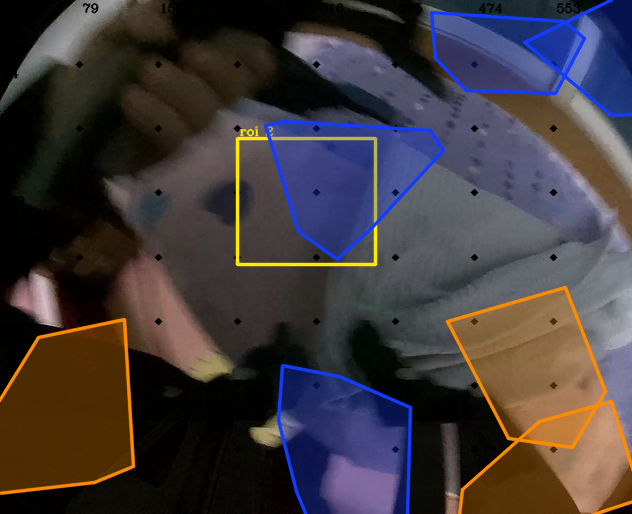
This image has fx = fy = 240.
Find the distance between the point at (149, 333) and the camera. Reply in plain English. The depth is 100.8 cm.
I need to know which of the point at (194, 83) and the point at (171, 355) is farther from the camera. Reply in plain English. That would be the point at (171, 355).
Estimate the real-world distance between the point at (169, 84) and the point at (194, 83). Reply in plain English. Best guess: 1.0 cm.
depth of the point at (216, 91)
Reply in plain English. It's about 7.4 cm away.
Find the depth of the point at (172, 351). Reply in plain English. Approximately 96.7 cm.
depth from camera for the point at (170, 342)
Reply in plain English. Around 98.3 cm.
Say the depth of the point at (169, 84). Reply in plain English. About 5.1 cm from the camera.
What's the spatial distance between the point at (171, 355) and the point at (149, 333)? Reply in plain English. About 19.7 cm apart.
